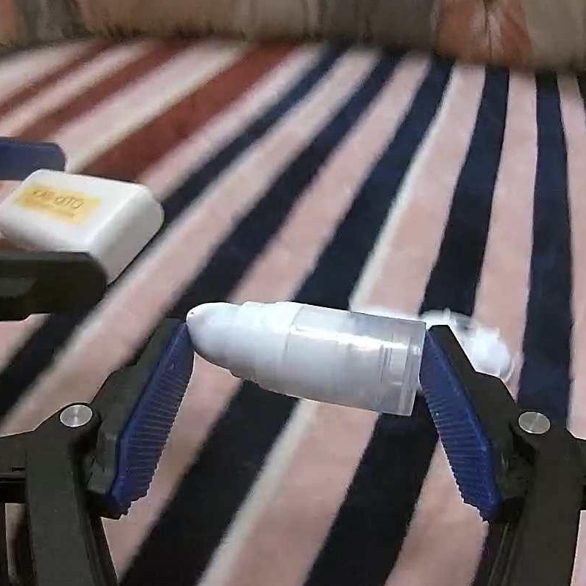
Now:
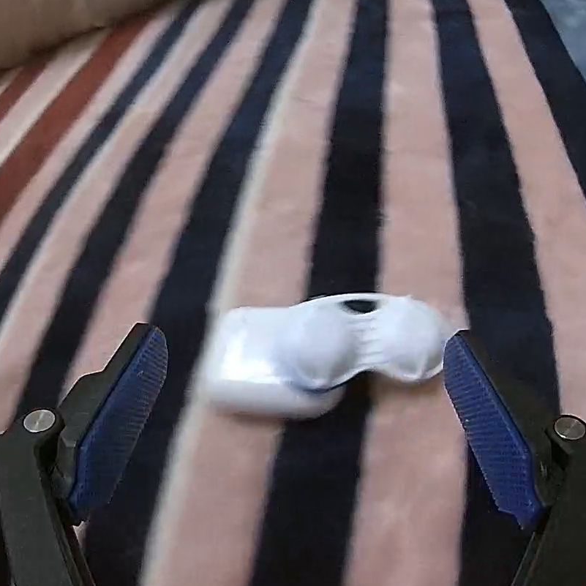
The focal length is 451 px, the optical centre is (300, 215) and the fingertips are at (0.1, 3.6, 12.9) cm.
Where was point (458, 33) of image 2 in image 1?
[553, 160]
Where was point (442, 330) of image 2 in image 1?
[509, 361]
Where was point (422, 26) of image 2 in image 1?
[529, 145]
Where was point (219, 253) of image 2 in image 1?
[360, 270]
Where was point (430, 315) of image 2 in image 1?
[502, 351]
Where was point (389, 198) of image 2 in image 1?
[486, 269]
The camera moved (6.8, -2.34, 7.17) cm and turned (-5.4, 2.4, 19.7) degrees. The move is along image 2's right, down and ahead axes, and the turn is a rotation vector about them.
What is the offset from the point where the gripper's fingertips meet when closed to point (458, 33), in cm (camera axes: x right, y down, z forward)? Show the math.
Same point in image 1: (553, 160)
Lens distortion: too large to triangulate
Estimated depth: about 29.0 cm
Right of the camera: about 11.3 cm
Down from the camera: about -13.1 cm
From the fingertips = (right, down, depth) - fingertips = (11.3, -13.1, 29.0) - (0.1, 3.6, 12.9) = (11.2, -16.7, 16.1) cm
Between the fingers? no
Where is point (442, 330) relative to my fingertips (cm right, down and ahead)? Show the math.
Same point in image 1: (509, 361)
Lens distortion: large, but it mostly cancels out here
Without the rotation = (509, 361) rotated by (5.4, -2.4, -19.7) degrees = (512, 242)
Parallax in y = 242 - 330 = -88 px
Pixels from centre = 242 - 215 = 27 px
Depth = (focal length * move down - pixels from centre * move ahead) / parallax = (451 * (-2.34) - 27 * 7.17) / (-88) = (-1055.34 - 193.59) / (-88) = -1248.93 / (-88) = 14.2 cm
Right of the camera: about 4.7 cm
Down from the camera: about 3.8 cm
From the fingertips = (right, down, depth) - fingertips = (4.7, 3.8, 14.2) - (0.1, 3.6, 12.9) = (4.6, 0.2, 1.3) cm
Between the fingers? maybe
